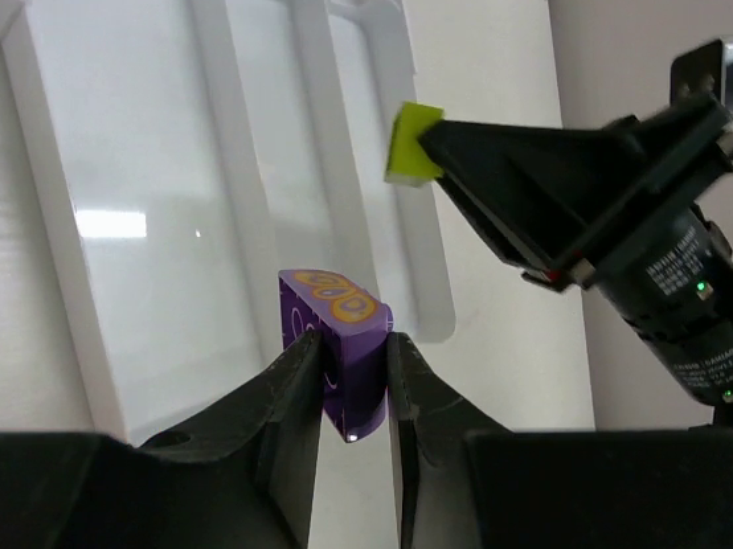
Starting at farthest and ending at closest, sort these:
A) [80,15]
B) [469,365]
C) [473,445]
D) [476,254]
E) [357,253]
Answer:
[476,254]
[469,365]
[357,253]
[80,15]
[473,445]

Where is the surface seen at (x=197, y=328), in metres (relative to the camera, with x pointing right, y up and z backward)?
(-0.093, -0.030, -0.288)

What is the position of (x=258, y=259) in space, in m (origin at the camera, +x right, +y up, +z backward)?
(-0.063, 0.008, -0.305)

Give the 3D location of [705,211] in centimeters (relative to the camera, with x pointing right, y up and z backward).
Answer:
(43.3, 8.1, -64.3)

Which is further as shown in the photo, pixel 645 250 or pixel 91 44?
pixel 91 44

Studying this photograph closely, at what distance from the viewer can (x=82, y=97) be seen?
257 mm

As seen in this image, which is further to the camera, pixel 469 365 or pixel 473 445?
pixel 469 365

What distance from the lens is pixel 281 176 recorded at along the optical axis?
0.341m

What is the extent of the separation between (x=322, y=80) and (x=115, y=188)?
159mm

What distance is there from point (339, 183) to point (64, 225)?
0.180 m

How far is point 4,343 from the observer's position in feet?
0.739

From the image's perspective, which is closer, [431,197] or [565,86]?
[431,197]

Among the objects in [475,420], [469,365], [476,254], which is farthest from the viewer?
[476,254]

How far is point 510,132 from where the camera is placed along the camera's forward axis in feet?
0.726

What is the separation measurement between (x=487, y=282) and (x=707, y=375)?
0.945 ft

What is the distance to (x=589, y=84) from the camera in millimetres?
745

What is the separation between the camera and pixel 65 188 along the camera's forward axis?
215 mm

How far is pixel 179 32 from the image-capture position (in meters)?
0.297

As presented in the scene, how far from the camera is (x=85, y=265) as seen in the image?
21.6 centimetres

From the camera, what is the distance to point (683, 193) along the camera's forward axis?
212 millimetres

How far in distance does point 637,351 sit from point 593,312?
78mm

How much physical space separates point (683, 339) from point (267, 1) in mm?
321

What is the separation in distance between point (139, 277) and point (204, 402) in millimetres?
77
